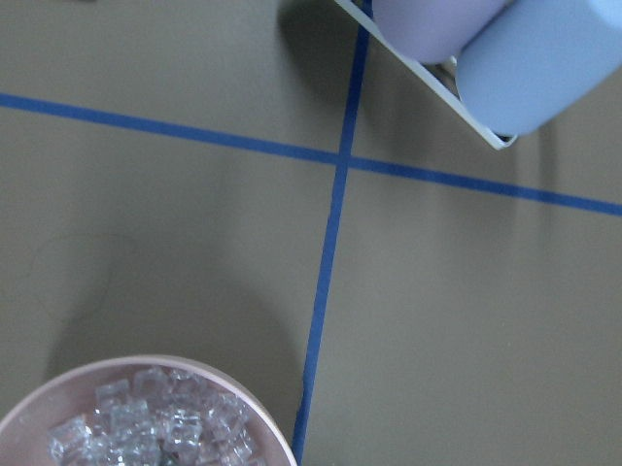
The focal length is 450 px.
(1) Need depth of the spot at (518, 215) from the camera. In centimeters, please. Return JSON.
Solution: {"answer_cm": 39.5}
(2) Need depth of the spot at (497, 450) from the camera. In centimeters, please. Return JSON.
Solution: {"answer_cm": 38.6}
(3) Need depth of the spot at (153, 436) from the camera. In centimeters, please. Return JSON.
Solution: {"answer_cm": 32.3}
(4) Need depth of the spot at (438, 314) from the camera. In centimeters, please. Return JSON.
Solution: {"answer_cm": 38.7}
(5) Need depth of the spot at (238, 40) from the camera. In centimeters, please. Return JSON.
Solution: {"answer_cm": 38.0}
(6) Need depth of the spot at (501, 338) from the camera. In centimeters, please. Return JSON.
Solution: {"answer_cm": 39.0}
